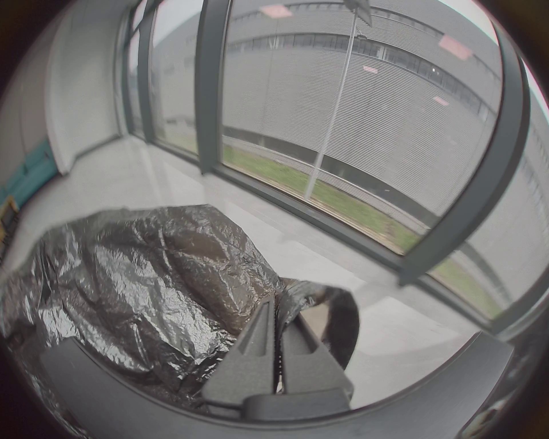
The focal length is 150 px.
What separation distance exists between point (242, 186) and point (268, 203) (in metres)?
0.23

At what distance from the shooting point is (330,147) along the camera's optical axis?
61.2 cm

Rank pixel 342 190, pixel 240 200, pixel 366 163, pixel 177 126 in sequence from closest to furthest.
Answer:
pixel 366 163 → pixel 342 190 → pixel 240 200 → pixel 177 126

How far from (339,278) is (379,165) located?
20.81 inches

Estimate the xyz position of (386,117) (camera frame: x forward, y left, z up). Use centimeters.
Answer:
(41.2, -43.4, 39.9)

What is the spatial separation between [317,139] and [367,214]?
1.467 feet

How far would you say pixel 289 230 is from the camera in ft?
2.58

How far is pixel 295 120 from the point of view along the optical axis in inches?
24.79

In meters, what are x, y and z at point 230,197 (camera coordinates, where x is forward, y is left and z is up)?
(0.922, 0.284, 0.141)

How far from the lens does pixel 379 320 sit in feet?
1.54

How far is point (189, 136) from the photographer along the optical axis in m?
1.10

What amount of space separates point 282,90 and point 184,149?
1.16m

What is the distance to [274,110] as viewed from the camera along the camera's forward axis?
25.72 inches

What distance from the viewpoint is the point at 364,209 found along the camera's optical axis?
0.68 m

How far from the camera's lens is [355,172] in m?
0.61

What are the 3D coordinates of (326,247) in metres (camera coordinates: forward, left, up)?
(0.734, -0.268, -0.144)

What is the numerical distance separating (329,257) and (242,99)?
3.273 ft

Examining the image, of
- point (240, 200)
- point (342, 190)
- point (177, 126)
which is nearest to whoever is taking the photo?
point (342, 190)

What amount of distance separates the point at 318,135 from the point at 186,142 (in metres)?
1.22

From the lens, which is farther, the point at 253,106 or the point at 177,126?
the point at 177,126

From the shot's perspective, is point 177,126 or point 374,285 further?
point 177,126

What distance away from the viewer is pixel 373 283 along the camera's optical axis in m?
0.60

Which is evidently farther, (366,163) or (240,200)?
(240,200)
